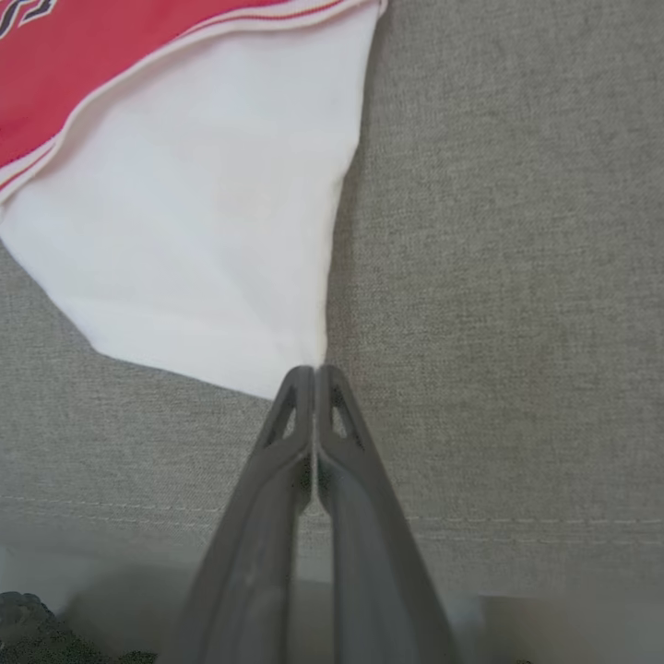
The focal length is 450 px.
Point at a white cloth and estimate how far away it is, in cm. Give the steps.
Position in the image: (168, 222)
Edges: (143, 364), (195, 43)
Apparent size = √((195 − 143)² + (364 − 43)²) = 325 px
Real size ≈ 10.8 cm
Depth = focal length × real size ÷ apparent size = 450 × 10.8 ÷ 325 = 15.0 cm
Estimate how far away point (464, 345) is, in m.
0.124
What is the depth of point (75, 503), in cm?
16.9
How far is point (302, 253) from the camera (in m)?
0.134
